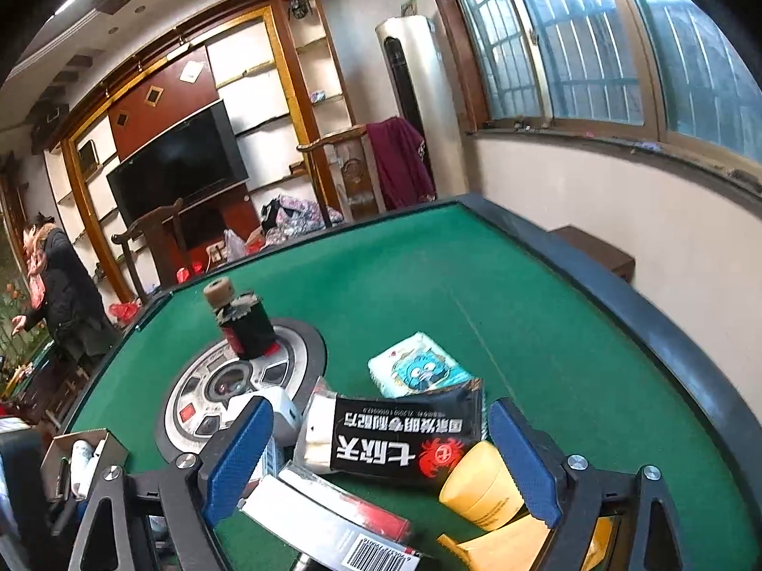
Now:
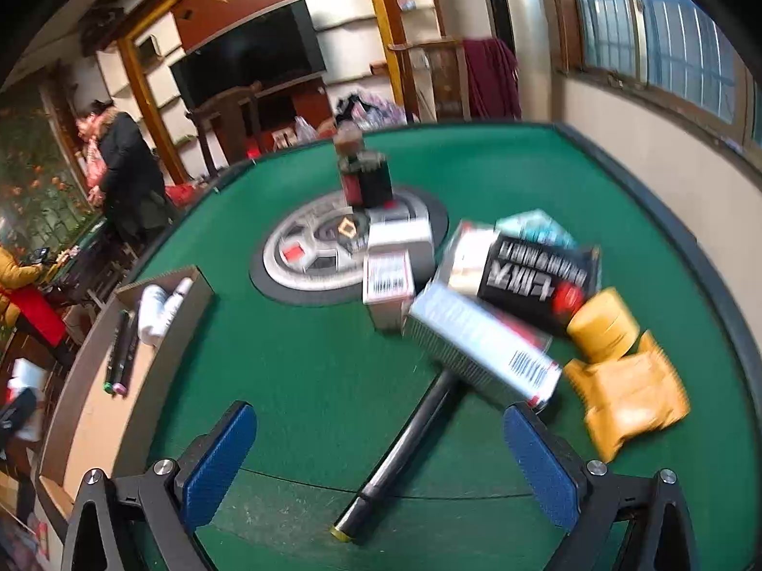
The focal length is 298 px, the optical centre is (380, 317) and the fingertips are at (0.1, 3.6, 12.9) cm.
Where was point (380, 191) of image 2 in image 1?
[262, 335]
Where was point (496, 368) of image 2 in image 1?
[334, 567]
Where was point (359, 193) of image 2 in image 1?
[239, 344]
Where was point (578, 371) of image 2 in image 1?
[454, 545]
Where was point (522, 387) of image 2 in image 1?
out of view
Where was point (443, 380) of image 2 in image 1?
[301, 565]
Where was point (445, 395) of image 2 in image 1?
out of view
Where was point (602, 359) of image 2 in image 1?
[486, 526]
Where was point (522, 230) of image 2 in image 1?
[394, 366]
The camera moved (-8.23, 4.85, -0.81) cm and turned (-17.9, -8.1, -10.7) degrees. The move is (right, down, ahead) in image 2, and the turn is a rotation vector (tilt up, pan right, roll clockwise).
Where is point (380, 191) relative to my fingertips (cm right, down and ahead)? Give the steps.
In image 1: (262, 335)
Lens distortion: too large to triangulate
Depth by eye ≈ 32.2 cm
Right of the camera ≈ 0.0 cm
Down from the camera ≈ -14.5 cm
From the fingertips = (right, down, depth) − fingertips = (0.0, -14.5, 32.2) − (0.1, 3.6, 12.9) = (-0.1, -18.1, 19.3) cm
Between the fingers? no
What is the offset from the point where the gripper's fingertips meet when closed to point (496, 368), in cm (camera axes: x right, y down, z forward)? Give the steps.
In image 1: (334, 567)
Lens distortion: too large to triangulate
Depth by eye ≈ 14.5 cm
Right of the camera ≈ 6.1 cm
Down from the camera ≈ 2.7 cm
From the fingertips = (right, down, depth) − fingertips = (6.1, 2.7, 14.5) − (0.1, 3.6, 12.9) = (6.0, -0.9, 1.6) cm
Between the fingers? no
